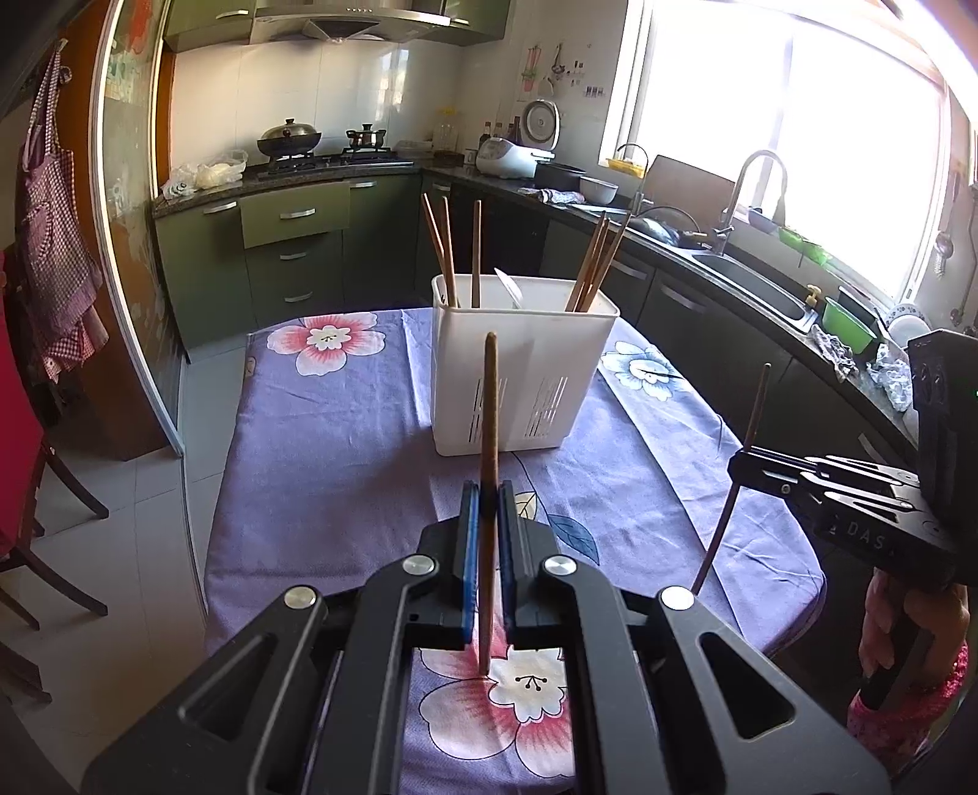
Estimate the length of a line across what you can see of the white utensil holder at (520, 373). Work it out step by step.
Physical size: about 16.5 cm
Edge pixels: (522, 450), (525, 276)
Size in pixels = sqrt((525 - 522)^2 + (450 - 276)^2) = 174 px
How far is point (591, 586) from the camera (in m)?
0.070
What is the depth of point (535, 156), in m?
1.363
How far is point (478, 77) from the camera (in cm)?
164.4
